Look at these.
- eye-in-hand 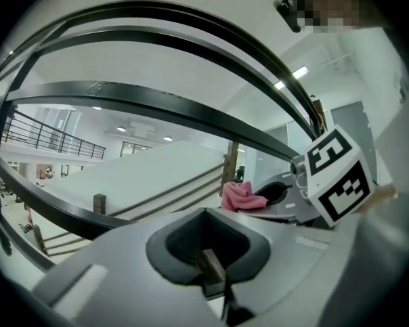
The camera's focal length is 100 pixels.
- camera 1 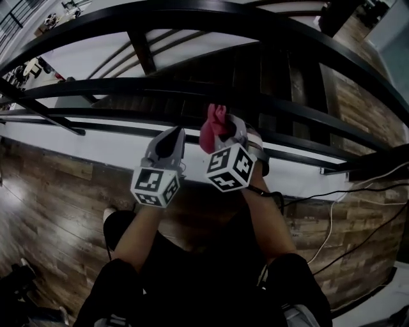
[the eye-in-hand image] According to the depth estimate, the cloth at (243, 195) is 6.3 inches from the camera.
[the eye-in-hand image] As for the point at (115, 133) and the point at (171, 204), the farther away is the point at (115, 133).
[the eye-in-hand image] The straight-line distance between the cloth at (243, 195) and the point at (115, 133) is 311.5 inches.
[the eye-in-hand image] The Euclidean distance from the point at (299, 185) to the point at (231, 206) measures 4.4 inches.
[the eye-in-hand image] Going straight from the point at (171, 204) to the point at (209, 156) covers 36.0 inches.
